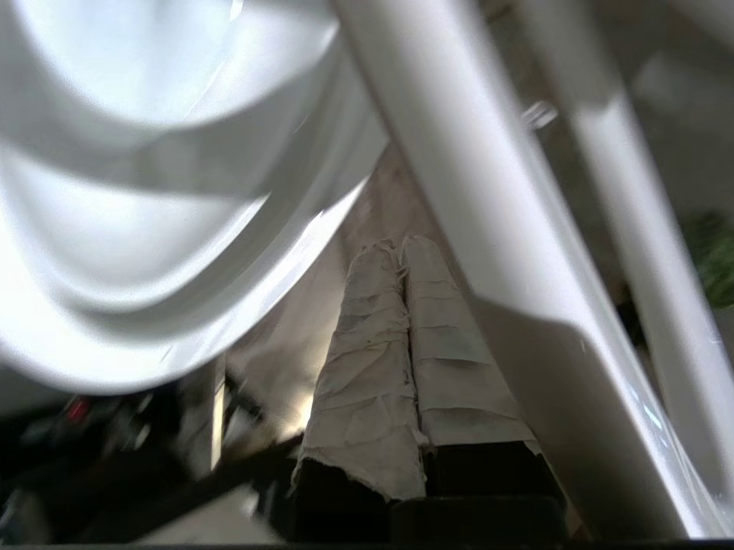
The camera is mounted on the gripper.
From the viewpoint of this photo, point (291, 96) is 45.0 cm away.
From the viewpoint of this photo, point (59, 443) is 59.6 cm away.
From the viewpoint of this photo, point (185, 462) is 56.6 cm away.
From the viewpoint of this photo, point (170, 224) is 41.6 cm away.
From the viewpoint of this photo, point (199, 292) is 41.9 cm away.
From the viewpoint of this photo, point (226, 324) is 41.7 cm away.
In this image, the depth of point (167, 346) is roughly 37.9 cm.
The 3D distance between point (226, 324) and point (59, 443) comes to 35.9 cm.
